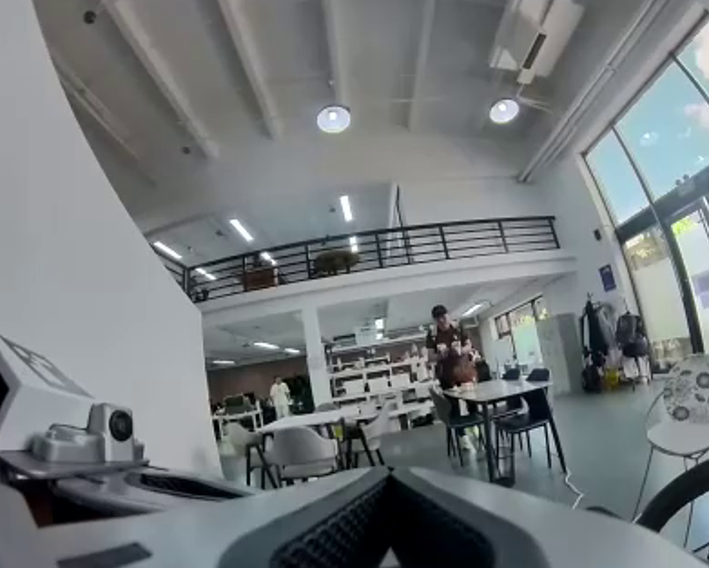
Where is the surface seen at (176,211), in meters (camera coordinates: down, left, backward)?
(-1.518, 3.546, -5.142)

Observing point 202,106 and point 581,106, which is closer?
point 581,106

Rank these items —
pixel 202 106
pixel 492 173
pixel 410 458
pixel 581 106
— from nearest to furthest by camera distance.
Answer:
pixel 410 458, pixel 581 106, pixel 202 106, pixel 492 173

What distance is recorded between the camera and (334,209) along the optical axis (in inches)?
227.62

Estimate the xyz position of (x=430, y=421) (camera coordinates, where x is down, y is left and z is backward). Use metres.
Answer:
(2.248, -1.219, -3.993)

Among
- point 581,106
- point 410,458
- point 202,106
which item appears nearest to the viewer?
point 410,458

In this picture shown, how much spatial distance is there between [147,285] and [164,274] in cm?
26.6

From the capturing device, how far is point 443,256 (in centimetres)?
478.6

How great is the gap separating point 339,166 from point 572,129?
4.234 m

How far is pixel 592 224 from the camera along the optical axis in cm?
378.6

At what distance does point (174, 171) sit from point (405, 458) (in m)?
6.586

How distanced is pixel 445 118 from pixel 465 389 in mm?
5078

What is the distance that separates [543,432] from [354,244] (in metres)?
4.323

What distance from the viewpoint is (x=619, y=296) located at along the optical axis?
10.660 ft

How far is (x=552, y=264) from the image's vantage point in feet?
14.221

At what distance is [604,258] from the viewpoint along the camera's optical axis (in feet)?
11.655

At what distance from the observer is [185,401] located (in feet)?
7.060

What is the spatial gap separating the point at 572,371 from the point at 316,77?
21.914 feet

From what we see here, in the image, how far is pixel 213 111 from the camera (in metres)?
4.376

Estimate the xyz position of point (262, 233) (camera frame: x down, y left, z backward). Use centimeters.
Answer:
(-116.5, 208.4, -619.3)

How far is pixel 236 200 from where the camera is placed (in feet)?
16.829

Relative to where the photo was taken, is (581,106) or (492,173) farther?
(492,173)

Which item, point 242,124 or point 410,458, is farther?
point 242,124
